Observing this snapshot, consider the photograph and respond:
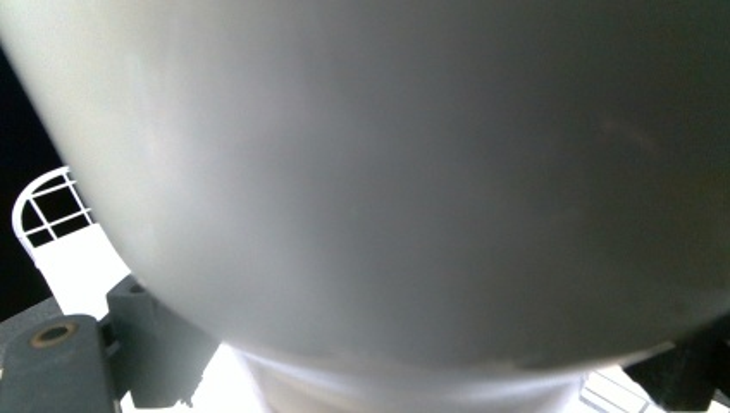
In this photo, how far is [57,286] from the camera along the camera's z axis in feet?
0.795

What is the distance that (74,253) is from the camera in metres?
0.271

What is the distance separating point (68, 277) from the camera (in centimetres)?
24.9

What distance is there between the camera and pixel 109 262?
26.3 centimetres
